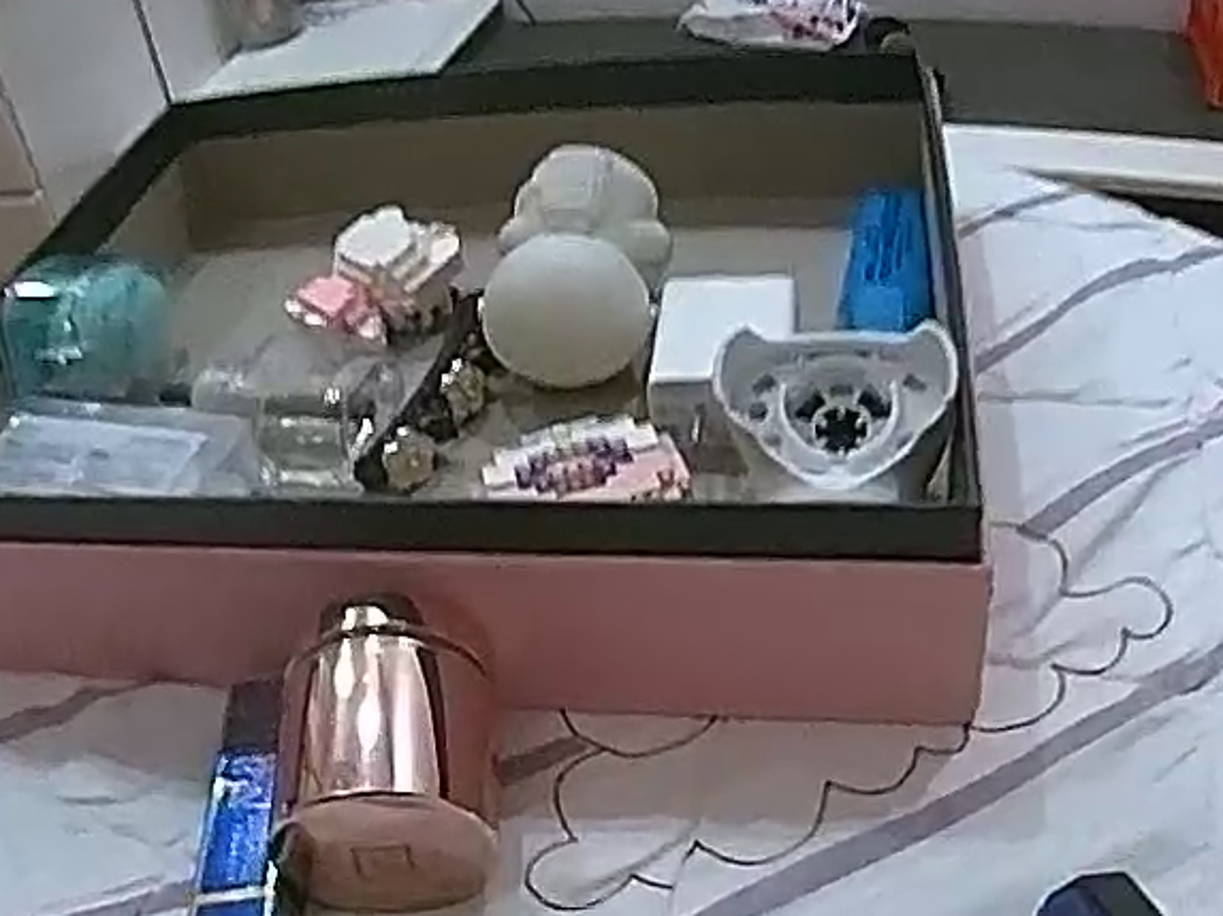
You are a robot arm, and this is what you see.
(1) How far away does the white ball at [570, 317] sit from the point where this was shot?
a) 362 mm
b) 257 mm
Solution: a)
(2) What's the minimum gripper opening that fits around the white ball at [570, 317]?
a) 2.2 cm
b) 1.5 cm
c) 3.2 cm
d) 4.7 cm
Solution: d)
